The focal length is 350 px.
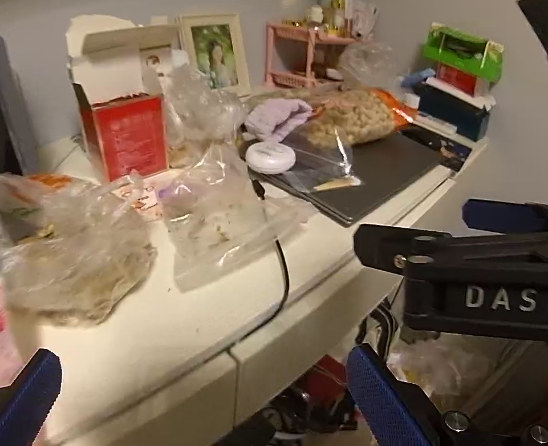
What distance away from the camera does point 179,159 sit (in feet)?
1.724

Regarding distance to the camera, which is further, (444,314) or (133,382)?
(133,382)

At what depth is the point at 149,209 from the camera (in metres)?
0.442

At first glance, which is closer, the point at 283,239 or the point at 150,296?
the point at 150,296

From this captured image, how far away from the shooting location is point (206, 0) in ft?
2.402

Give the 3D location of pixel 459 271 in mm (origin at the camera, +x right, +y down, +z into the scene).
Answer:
(50, 11, 83)

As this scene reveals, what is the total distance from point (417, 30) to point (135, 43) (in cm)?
89.4

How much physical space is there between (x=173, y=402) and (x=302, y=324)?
0.159 m

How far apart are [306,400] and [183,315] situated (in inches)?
23.58

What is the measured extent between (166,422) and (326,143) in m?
0.466

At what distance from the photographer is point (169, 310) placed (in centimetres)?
31.3

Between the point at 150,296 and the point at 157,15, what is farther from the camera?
the point at 157,15

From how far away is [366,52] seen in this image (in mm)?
885

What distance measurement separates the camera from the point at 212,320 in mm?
311

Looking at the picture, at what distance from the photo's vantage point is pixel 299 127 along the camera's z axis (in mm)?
564

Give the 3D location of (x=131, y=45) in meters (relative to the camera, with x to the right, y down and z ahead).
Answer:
(-0.194, -0.266, 0.435)

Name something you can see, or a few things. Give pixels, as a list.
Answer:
- crumpled clear plastic bag (86, 258)
- flat clear zip bag (223, 229)

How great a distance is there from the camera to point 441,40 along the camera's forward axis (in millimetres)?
806
